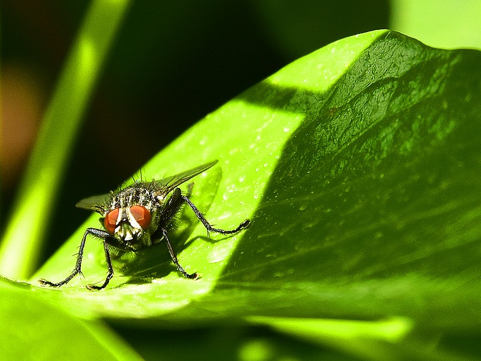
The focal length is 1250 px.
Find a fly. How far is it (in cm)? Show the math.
Location: (141, 219)
Endpoints: (39, 280), (215, 163)
Size in pixels = sqrt((215 - 39)^2 + (280 - 163)^2) = 211 px
Physical size: about 1.5 cm
Distance = focal length * physical size / size in pixels = 1250 * 1.5 / 211 = 8.9 cm
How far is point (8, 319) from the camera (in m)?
0.058
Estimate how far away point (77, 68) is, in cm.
8.0
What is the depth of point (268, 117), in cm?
7.3
